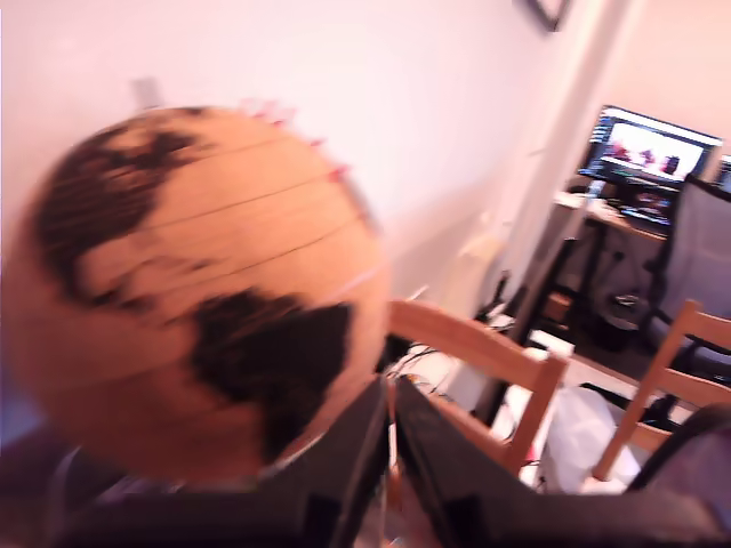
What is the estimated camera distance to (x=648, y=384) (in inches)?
43.18

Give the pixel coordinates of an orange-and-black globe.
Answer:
(194, 297)

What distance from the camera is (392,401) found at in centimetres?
11.7

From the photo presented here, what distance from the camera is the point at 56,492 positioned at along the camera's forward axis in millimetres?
412

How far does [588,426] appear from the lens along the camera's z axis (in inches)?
72.47

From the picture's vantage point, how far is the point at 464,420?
781mm

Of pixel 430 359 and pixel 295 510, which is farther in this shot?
pixel 430 359

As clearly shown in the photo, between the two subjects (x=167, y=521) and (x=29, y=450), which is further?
(x=29, y=450)

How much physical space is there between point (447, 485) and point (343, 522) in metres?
0.017

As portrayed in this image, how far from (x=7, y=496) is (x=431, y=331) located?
55.1 centimetres

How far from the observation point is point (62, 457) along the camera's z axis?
1.468 feet

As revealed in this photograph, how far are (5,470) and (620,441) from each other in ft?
3.718

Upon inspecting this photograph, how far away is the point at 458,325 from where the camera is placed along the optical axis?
0.774 meters

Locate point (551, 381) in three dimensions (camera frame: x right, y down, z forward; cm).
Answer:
(24.6, 14.8, 70.5)

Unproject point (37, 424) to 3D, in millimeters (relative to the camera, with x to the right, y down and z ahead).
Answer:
(-301, 137, 470)

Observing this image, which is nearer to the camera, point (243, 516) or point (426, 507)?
point (243, 516)

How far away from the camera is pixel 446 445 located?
0.305 feet

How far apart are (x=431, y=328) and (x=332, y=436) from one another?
2.308ft
